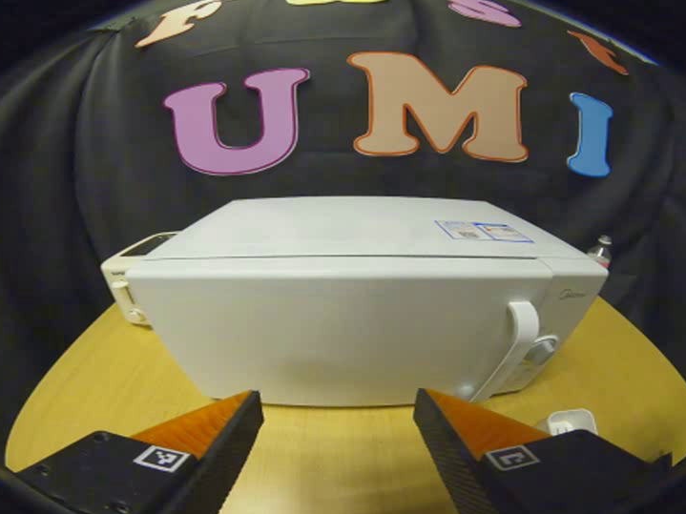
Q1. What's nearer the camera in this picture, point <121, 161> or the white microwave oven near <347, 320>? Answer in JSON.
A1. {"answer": "white microwave oven near <347, 320>"}

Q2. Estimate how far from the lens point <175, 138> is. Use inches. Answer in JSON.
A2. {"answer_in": 20}

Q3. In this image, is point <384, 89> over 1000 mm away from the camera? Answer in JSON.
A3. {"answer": false}

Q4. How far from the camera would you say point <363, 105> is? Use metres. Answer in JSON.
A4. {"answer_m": 0.48}

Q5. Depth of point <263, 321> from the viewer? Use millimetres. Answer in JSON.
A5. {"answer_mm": 228}

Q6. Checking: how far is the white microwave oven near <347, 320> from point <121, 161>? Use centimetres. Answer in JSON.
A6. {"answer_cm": 65}

